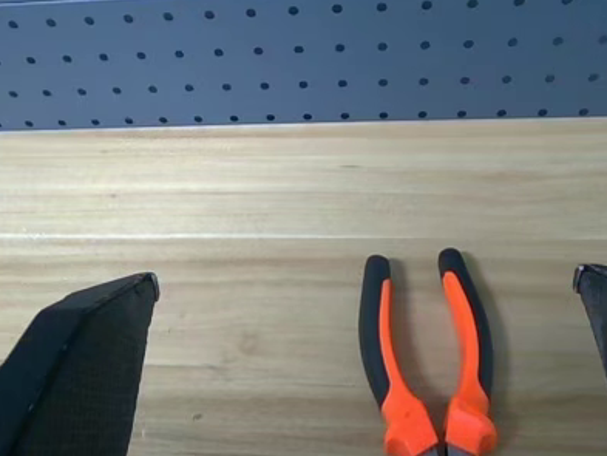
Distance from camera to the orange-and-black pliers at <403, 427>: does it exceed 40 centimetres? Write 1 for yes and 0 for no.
0

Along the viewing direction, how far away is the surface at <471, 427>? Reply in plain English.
Estimated at 20.4 centimetres.

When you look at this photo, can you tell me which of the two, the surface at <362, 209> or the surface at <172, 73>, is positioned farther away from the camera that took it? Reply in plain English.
Looks like the surface at <172, 73>.

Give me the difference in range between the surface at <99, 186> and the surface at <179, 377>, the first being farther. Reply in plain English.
By about 11.0 centimetres.

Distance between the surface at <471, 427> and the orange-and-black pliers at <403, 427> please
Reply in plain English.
2.3 centimetres or so.

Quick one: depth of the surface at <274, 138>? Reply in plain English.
Around 39.0 centimetres.

